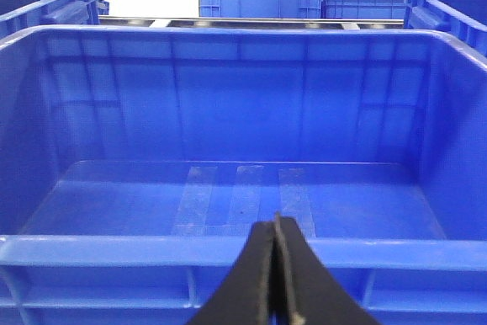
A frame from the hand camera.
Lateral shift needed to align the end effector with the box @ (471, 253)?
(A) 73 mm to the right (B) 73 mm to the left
A
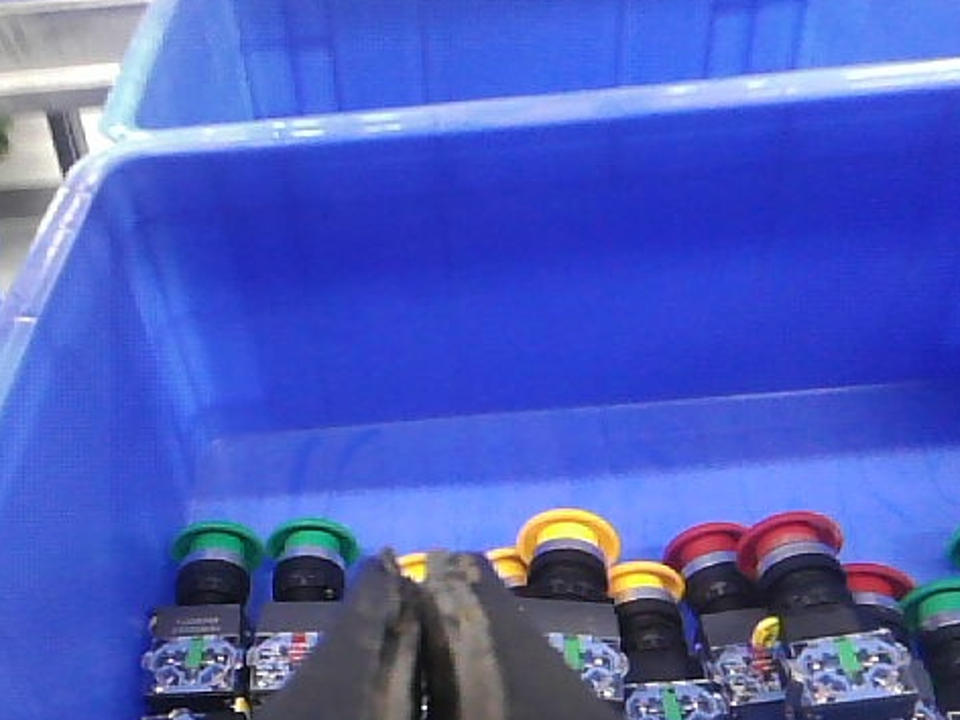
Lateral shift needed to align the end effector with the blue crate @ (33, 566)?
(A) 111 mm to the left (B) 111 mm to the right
A
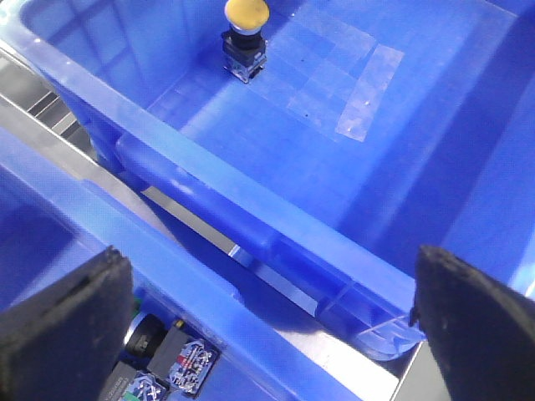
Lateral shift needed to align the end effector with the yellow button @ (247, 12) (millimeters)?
13 mm to the left.
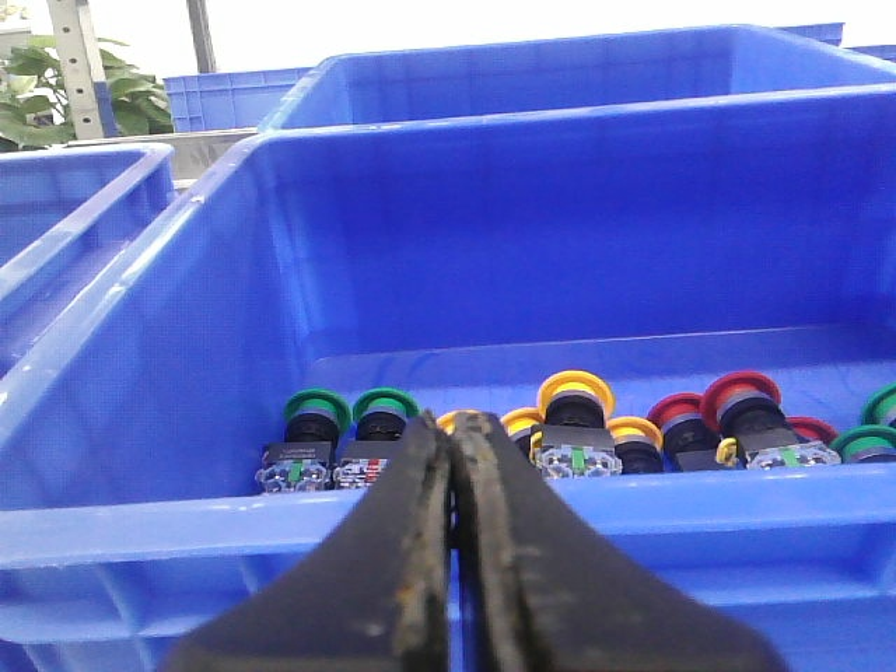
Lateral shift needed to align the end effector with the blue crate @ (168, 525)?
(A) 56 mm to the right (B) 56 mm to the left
B
